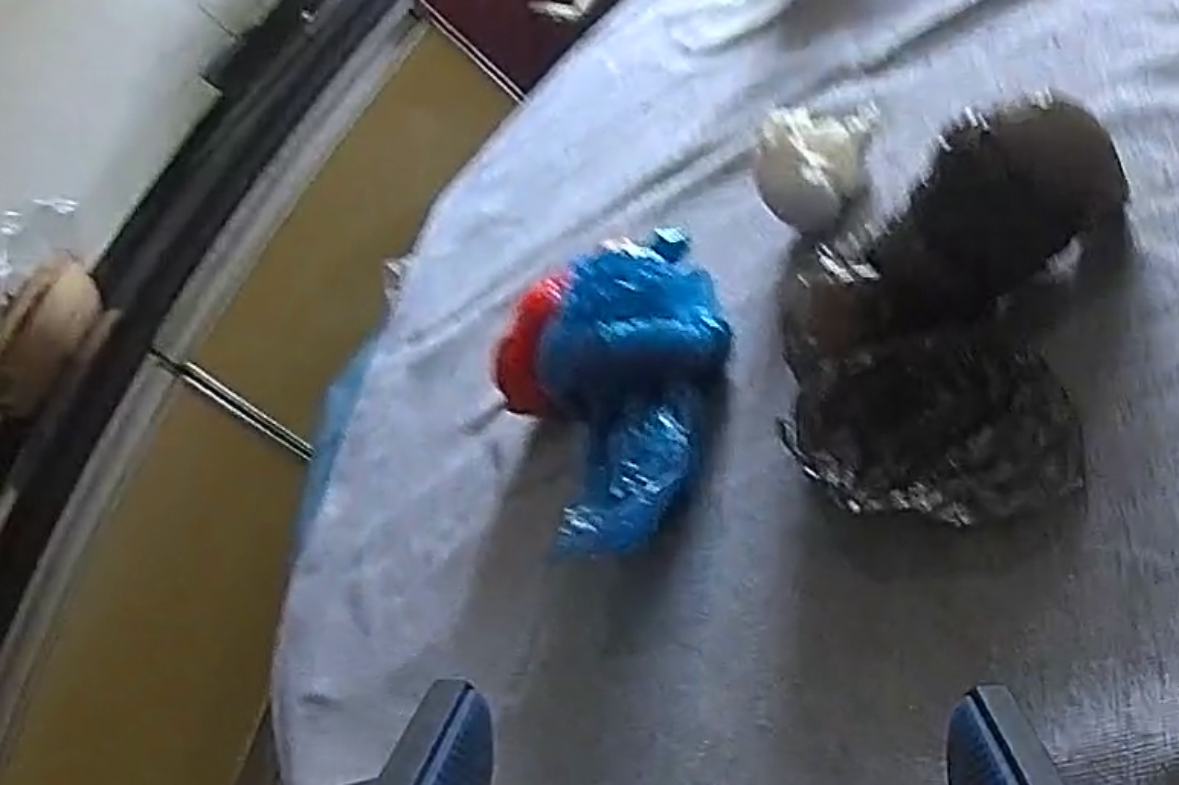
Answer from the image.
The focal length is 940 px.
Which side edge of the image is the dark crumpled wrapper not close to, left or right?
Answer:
left
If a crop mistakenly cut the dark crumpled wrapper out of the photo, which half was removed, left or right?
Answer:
right
